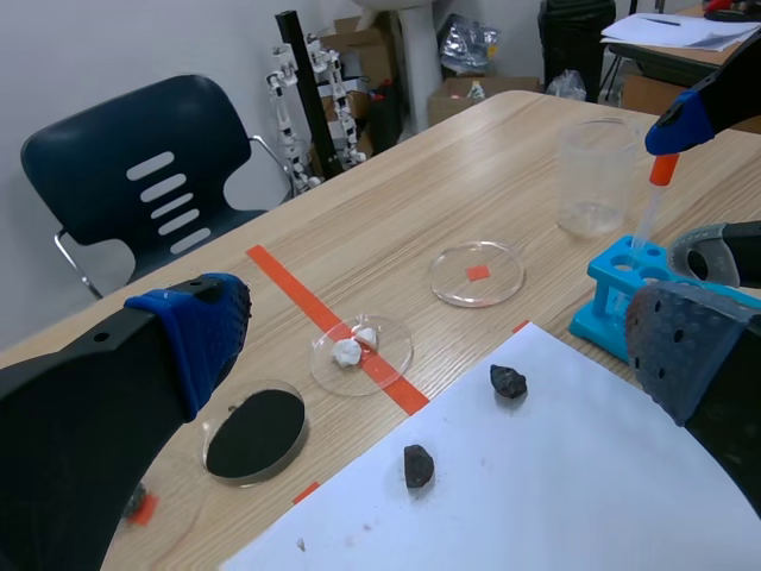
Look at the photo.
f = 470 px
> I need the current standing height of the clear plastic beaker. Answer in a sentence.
It's 9.2 cm tall.
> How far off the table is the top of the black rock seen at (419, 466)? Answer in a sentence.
Its top is 2.4 cm up.
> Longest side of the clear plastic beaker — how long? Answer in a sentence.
It comes to about 11.6 cm.
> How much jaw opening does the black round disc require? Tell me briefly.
Around 8.2 cm, I'd say.
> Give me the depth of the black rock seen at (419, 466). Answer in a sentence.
It's roughly 30.3 cm from the lens.
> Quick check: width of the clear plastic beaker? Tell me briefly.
Something like 6.4 cm.
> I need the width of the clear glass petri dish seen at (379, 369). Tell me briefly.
Best guess: 9.2 cm.
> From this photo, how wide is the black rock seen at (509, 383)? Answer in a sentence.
I'd put it at 2.6 cm.
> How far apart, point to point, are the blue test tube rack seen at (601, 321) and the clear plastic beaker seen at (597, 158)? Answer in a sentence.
They're about 15.6 cm apart.
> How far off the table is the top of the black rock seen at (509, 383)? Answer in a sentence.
It reaches 2.0 cm.
